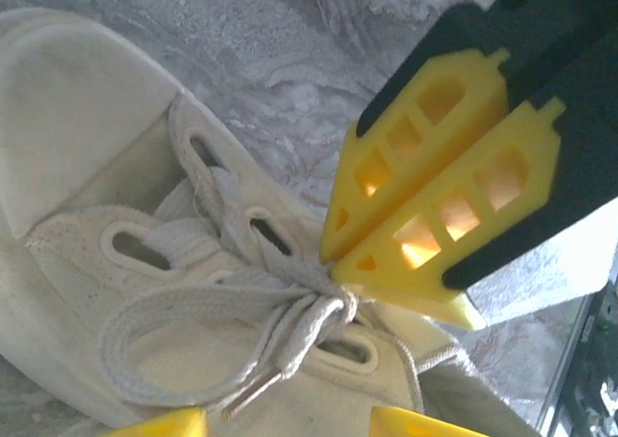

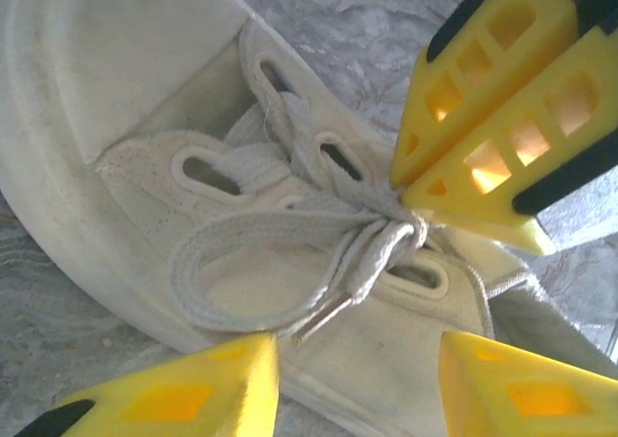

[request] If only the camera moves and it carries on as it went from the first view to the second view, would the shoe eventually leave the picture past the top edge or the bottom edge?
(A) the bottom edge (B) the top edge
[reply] B
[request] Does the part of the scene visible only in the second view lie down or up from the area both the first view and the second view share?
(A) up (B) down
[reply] B
